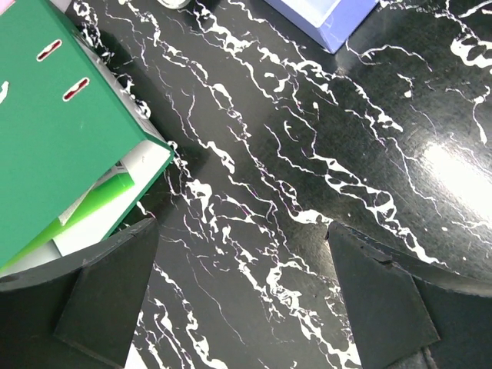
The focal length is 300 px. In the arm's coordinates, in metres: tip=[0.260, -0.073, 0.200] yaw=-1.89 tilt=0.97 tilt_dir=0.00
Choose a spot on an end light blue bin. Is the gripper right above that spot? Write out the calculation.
End light blue bin: pixel (328, 21)
Going straight down, the gripper lands at: (318, 211)
Error right in the image ≈ 0.021 m
Error up in the image ≈ 0.170 m
Image right, in the arm's axes = (cos(yaw), sin(yaw)) = (cos(-1.89), sin(-1.89)) = (-0.314, -0.949)
Image up, in the arm's axes = (-sin(yaw), cos(yaw)) = (0.949, -0.314)
Move = error right * image right + error up * image up = 0.021 * (-0.314, -0.949) + 0.170 * (0.949, -0.314) = (0.155, -0.073) m
New position = tip + move = (0.260, -0.073) + (0.155, -0.073) = (0.415, -0.146) m
Distance to move = sqrt(0.155^2 + (-0.073)^2) = 0.171 m
Lined up (within 0.02 m)? 0.171 >= 0.02, so no
